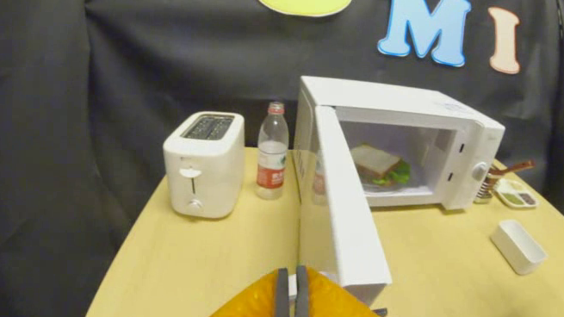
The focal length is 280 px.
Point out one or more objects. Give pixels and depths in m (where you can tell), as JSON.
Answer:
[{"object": "small white dish", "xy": [518, 246]}, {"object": "microwave", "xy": [417, 139], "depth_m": 0.695}, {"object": "compartment tray", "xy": [516, 195], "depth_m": 0.644}, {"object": "worktop", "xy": [183, 264], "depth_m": 0.420}, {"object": "sandwich", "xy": [377, 165], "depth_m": 0.662}, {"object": "water bottle", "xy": [273, 152]}]

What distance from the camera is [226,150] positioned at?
498 mm

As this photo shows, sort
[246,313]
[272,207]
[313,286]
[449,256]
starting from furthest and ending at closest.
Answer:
1. [272,207]
2. [449,256]
3. [313,286]
4. [246,313]

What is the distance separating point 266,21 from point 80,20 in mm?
567

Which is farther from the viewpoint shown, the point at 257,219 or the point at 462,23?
the point at 462,23

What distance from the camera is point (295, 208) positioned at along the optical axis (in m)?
0.61

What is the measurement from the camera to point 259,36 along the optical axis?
71.1cm

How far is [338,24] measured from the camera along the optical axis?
718 mm

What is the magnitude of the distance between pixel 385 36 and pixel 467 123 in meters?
0.43

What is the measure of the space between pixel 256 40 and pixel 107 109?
52.1cm

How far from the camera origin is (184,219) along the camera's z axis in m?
0.54

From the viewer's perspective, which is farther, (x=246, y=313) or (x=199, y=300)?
(x=199, y=300)

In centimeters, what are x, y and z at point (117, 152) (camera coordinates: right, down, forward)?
(-55.9, -2.0, 81.8)

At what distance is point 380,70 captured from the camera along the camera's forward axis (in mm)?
795

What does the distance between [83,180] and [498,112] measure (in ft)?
5.09

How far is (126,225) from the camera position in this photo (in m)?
0.95

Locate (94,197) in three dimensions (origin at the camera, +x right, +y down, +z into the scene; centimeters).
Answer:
(-63.6, 15.7, 76.9)

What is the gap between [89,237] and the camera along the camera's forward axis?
2.427ft
